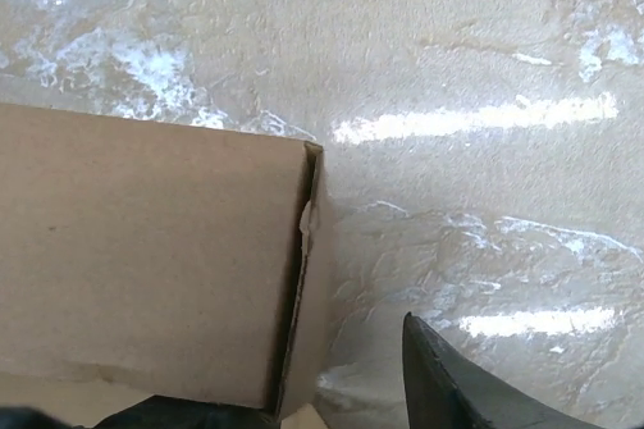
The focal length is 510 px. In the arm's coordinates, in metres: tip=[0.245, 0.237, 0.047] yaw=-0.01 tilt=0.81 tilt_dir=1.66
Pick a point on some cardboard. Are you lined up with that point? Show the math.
Cardboard: at (149, 258)
Spot straight below the gripper: (354, 308)
Error right in the image ≈ -0.028 m
Error up in the image ≈ 0.023 m
Image right, in the arm's axes = (cos(yaw), sin(yaw)) = (cos(-0.01), sin(-0.01)) = (1.000, -0.010)
Image up, in the arm's axes = (-sin(yaw), cos(yaw)) = (0.010, 1.000)
Move = error right × image right + error up × image up = -0.028 × (1.000, -0.010) + 0.023 × (0.010, 1.000) = (-0.028, 0.023) m
Target = tip + move = (0.245, 0.237) + (-0.028, 0.023) = (0.217, 0.260) m
Length of the move = √((-0.028)² + 0.023²) = 0.036 m
Lined up (within 0.02 m)? 0.036 ≥ 0.02, so no
